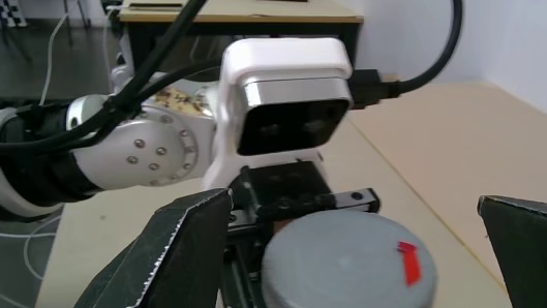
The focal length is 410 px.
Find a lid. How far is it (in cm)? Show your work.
Location: (346, 274)
Edges: (263, 281), (435, 281)
Size in pixels = 435 - 263 = 172 px
Real size: about 4.9 cm
Depth = focal length * real size / size in pixels = 410 * 4.9 / 172 = 11.7 cm
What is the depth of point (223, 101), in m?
0.158
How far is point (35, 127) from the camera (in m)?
0.232
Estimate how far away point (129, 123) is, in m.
0.226
